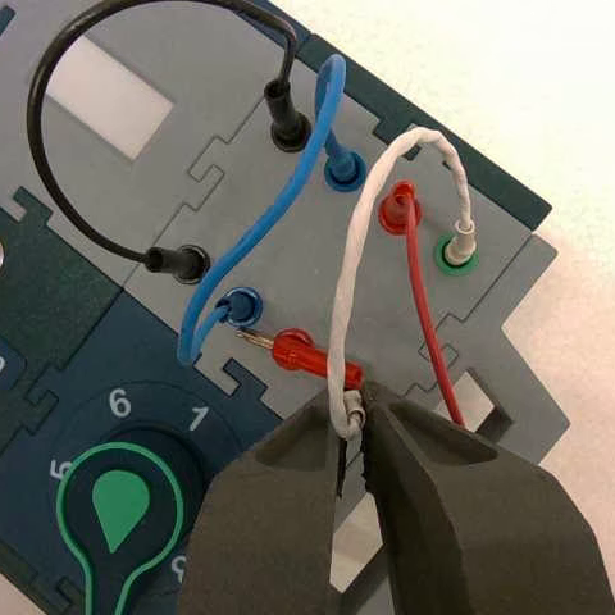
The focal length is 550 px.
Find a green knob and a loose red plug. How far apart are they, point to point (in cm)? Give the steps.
Green knob: pixel (118, 506), depth ≈ 16.8 cm
Loose red plug: pixel (292, 350), depth ≈ 17.4 cm
Offset in the image plane ≈ 7.2 cm
Depth offset = 17.4 - 16.8 = 0.6 cm
Total distance = √(offset in the image plane² + depth offset²) = √(7.2² + 0.6²) = 7.2 cm
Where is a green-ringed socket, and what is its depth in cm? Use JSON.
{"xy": [456, 269], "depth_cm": 17.7}
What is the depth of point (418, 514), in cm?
8.9
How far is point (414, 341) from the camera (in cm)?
17.9
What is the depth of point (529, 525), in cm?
7.2
